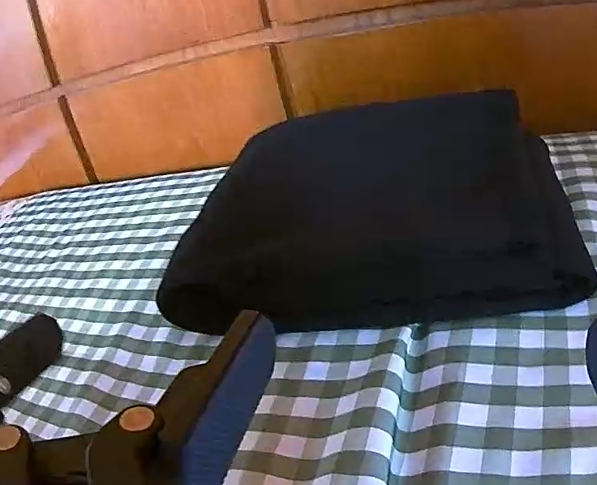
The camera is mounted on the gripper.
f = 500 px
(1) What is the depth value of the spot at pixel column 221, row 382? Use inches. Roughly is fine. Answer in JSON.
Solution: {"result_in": 4}
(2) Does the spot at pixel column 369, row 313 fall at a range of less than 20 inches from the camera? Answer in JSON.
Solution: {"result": true}
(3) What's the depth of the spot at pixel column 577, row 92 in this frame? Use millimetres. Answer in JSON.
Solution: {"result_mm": 492}
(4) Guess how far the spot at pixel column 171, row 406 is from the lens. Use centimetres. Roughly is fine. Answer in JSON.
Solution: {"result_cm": 9}
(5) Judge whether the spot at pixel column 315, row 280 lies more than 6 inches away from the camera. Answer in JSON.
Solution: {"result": true}
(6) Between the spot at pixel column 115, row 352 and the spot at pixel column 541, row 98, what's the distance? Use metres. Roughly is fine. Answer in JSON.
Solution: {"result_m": 0.52}
